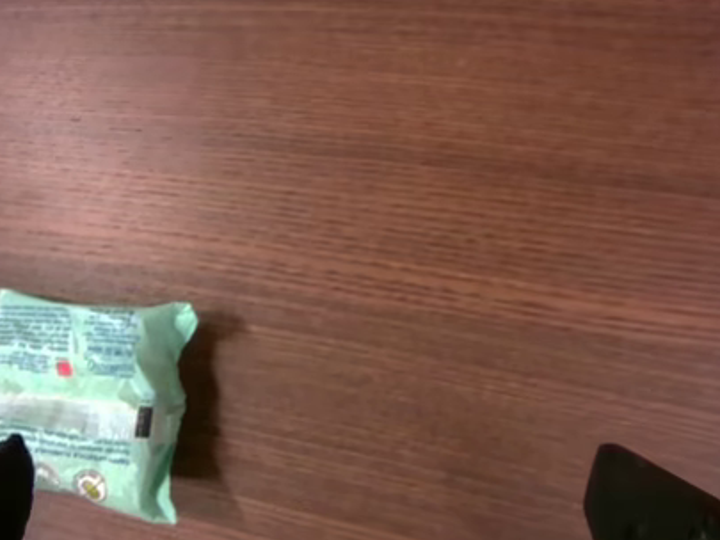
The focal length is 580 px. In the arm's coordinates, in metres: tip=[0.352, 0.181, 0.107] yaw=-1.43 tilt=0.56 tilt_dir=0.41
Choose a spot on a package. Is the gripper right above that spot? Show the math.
Package: at (27, 366)
Where the gripper would land: (362, 388)
Offset right in the picture ≈ -0.121 m
Offset up in the picture ≈ 0.006 m
Picture right, in the arm's axes = (cos(yaw), sin(yaw)) = (cos(-1.43), sin(-1.43)) = (0.140, -0.990)
Picture up, in the arm's axes = (-sin(yaw), cos(yaw)) = (0.990, 0.140)
Move = offset right × picture right + offset up × picture up = -0.121 × (0.140, -0.990) + 0.006 × (0.990, 0.140) = (-0.011, 0.121) m
Target = tip + move = (0.352, 0.181) + (-0.011, 0.121) = (0.341, 0.302) m
Length of the move = √((-0.011)² + 0.121²) = 0.121 m
Lined up (within 0.02 m)? 0.121 ≥ 0.02, so no
